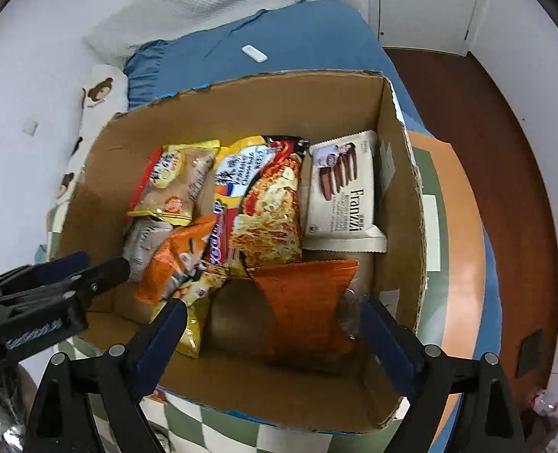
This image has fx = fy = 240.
(1) Pixel column 261, row 34 vs pixel column 254, row 205, which is nearer the lens?
Solution: Pixel column 254, row 205
(2) Pixel column 121, row 410 vs pixel column 286, row 119, which is nearer the lens?
Solution: Pixel column 121, row 410
(3) Pixel column 406, row 349 vs pixel column 274, row 188, which is nearer the lens?
Solution: Pixel column 406, row 349
(4) Less than 65 cm between the lens and pixel column 129, row 199? Answer yes or no.
Solution: Yes
(5) How much is the distance from pixel column 286, row 119 to pixel column 121, row 410?
Solution: 26 cm
(6) How far is pixel column 274, row 188 located from pixel column 406, row 349?
Solution: 17 cm
